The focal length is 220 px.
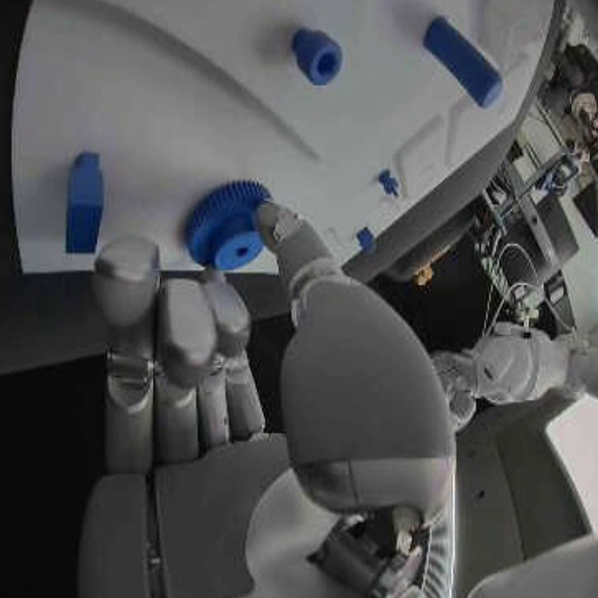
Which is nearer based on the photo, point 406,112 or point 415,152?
point 406,112

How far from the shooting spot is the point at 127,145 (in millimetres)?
61

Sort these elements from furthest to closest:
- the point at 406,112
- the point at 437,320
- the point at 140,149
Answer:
1. the point at 437,320
2. the point at 406,112
3. the point at 140,149

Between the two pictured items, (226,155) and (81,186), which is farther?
(226,155)

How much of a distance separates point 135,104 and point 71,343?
0.195m

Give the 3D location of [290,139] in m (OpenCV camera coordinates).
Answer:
(-0.003, -0.069, 0.108)

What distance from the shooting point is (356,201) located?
0.209m

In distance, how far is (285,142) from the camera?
0.108 metres

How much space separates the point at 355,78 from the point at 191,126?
0.073m

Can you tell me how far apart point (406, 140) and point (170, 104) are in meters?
0.173

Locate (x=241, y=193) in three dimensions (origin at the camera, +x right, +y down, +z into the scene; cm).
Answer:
(-3.1, -4.8, 11.6)

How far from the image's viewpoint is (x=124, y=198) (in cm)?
7.8

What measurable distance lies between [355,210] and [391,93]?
12.4 cm

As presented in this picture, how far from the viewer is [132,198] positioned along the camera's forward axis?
81 mm

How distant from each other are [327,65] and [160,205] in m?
0.092

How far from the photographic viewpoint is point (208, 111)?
72 mm

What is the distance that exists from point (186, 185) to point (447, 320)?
11.460 feet

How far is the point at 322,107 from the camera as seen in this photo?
0.088 meters

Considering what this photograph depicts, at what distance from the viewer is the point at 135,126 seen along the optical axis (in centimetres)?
5.8

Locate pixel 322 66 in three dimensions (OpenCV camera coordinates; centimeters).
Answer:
(1.0, -6.0, 5.8)

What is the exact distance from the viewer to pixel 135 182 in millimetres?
76

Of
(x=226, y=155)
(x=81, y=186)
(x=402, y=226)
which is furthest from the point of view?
(x=402, y=226)

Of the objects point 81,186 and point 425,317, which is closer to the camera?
point 81,186
